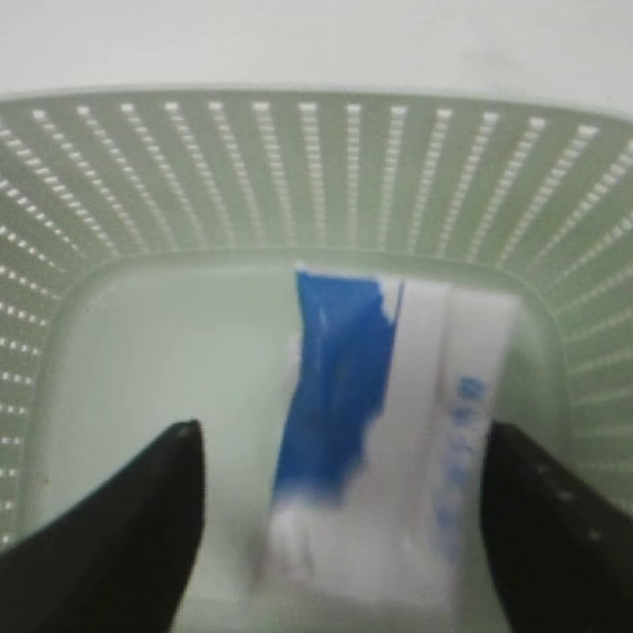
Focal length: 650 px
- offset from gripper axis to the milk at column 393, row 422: 1.9 cm right and 4.5 cm down.
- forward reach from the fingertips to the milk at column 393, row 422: 9.1 cm.
